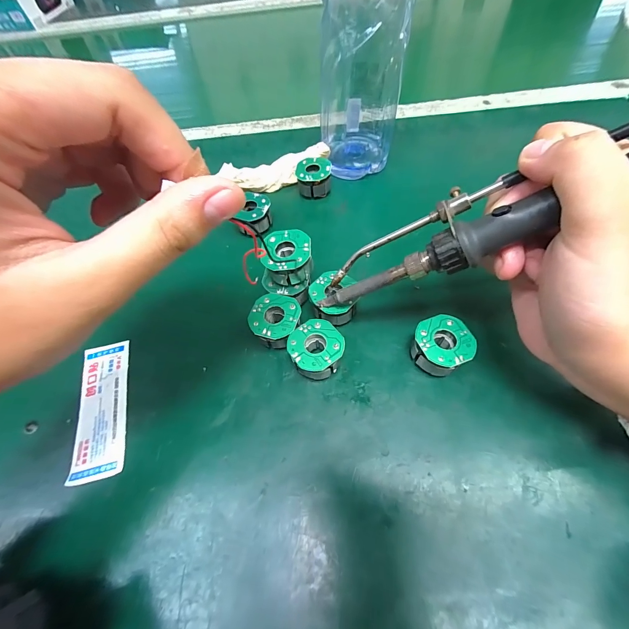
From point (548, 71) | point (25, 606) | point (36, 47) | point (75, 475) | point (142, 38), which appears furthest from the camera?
point (142, 38)

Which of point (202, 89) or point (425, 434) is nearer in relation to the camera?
point (425, 434)

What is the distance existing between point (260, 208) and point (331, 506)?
8.01 inches

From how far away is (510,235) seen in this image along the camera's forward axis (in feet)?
0.419

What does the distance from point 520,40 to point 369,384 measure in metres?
0.934

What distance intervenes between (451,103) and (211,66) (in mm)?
733

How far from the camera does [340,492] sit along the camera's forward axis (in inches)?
5.99

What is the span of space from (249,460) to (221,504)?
2.3cm

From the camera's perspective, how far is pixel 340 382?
7.14 inches

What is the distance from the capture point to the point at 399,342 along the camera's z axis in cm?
19.2

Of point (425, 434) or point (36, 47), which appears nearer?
point (425, 434)

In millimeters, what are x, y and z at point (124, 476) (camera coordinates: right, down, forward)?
(-101, 86, 162)

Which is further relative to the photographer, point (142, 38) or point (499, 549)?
point (142, 38)

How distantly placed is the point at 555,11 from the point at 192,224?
0.970 metres

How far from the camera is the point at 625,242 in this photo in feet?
0.335

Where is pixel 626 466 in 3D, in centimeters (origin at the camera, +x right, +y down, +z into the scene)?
(15.4, 7.5, 15.1)

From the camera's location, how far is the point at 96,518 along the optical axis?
0.506 feet

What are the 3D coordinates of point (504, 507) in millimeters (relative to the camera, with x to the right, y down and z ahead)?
(90, 92, 145)

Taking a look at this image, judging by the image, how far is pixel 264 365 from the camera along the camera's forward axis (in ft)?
0.624

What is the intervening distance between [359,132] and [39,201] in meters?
0.269

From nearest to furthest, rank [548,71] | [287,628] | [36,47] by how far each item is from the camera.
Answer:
1. [287,628]
2. [36,47]
3. [548,71]

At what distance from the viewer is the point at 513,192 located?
13.2 centimetres

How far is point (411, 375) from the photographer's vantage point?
0.591 ft
